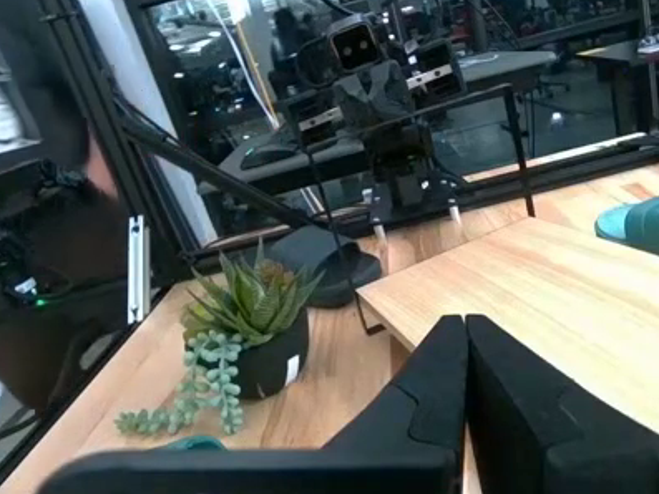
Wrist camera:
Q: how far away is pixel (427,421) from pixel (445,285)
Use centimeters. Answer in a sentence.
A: Pixel (445,285) and pixel (427,421) are 39.5 centimeters apart.
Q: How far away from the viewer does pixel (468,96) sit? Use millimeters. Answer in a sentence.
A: The z-distance from the camera to pixel (468,96) is 580 millimeters.
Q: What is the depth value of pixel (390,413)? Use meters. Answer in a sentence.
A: The range from the camera to pixel (390,413) is 0.065 meters.
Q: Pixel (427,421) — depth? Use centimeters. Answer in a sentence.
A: Pixel (427,421) is at a depth of 6.2 centimeters.
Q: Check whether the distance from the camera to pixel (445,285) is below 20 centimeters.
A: No
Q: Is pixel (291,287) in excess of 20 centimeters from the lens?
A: Yes
